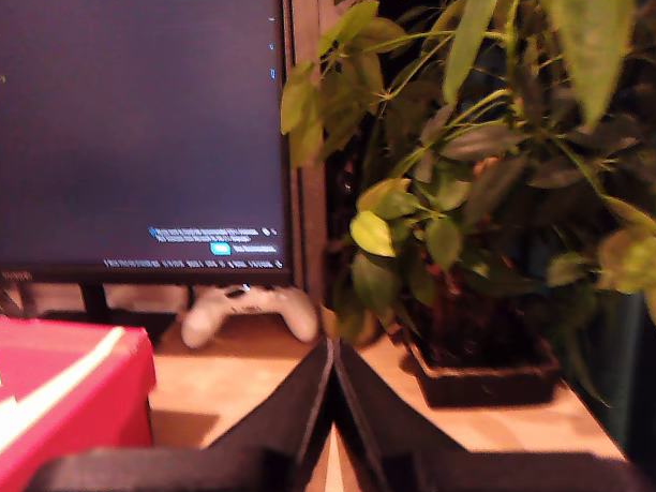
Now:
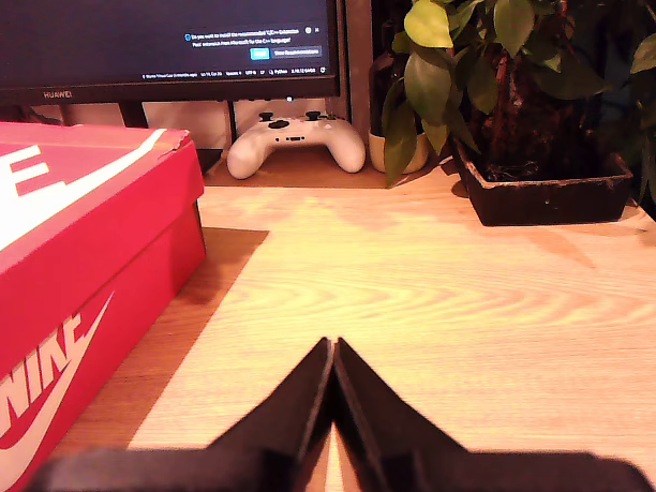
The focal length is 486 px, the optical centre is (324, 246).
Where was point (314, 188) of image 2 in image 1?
[268, 360]
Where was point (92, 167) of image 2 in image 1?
[46, 378]
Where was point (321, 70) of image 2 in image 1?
[276, 264]
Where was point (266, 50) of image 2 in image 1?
[226, 245]
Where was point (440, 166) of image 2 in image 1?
[388, 336]
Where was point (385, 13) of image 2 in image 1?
[336, 207]
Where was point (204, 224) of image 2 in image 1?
[153, 407]
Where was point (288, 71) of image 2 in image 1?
[247, 264]
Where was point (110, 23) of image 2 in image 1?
[79, 215]
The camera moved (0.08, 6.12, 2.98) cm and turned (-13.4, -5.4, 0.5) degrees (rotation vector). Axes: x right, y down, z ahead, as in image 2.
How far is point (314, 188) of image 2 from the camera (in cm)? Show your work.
Match in image 1: (268, 360)
Lens distortion: small
With the camera's turn undone = (268, 360) rotated by (13.4, 5.4, -0.5) degrees = (316, 244)
Parallax in y = 244 - 188 = 56 px
Pixels from centre = 244 - 246 = -2 px
Depth = (focal length * move down - pixels from centre * move ahead) / parallax = (486 * 6.12 - (-2) * 2.98) / 56 = (2974.32 - (-5.96)) / 56 = 2980.28 / 56 = 53.2 cm
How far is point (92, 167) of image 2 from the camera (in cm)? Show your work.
Match in image 1: (46, 378)
Lens distortion: small
With the camera's turn undone = (46, 378) rotated by (13.4, 5.4, -0.5) degrees = (113, 260)
Parallax in y = 260 - 167 = 93 px
Pixels from centre = 260 - 246 = 14 px
Depth = (focal length * move down - pixels from centre * move ahead) / parallax = (486 * 6.12 - 14 * 2.98) / 93 = (2974.32 - 41.72) / 93 = 2932.6 / 93 = 31.5 cm
